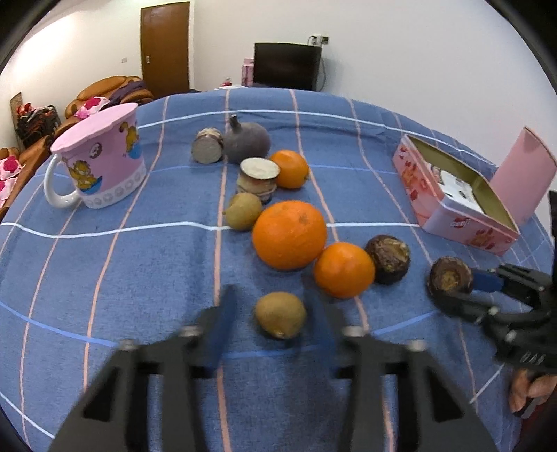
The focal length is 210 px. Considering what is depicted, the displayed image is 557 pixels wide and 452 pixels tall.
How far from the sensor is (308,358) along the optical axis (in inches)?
4.06

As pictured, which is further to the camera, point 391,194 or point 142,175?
point 391,194

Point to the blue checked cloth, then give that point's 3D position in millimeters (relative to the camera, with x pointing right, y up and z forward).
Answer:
(104,278), at (-120, -29, 115)

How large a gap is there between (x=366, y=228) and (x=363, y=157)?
0.450 feet

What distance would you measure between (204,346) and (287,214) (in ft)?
0.27

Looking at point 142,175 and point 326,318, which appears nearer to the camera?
point 326,318

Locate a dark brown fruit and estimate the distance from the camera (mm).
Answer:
(449,278), 119 mm

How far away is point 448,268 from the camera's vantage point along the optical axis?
123 millimetres

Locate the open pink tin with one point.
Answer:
[463,212]

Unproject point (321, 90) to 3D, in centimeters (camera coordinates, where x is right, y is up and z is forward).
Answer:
(37.2, 112.2, 131.3)

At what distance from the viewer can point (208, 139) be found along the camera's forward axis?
0.648 feet

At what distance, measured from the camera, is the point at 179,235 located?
0.15 meters

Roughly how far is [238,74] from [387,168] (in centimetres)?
263.2

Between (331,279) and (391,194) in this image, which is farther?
(391,194)

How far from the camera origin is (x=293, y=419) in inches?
3.14

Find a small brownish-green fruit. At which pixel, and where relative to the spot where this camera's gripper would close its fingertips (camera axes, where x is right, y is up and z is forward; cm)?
(281, 314), offset (0.5, -0.3, -3.0)

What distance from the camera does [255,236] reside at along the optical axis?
4.83 inches

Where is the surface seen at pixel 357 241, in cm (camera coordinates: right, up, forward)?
(6.8, -0.3, 16.2)

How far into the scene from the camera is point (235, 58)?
1.89 m

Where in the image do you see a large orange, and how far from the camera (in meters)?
(288,234), 0.115 meters

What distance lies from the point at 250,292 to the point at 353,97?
1524mm

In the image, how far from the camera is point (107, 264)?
12.3 cm

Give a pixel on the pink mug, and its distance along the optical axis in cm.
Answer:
(101, 156), 13.0 cm
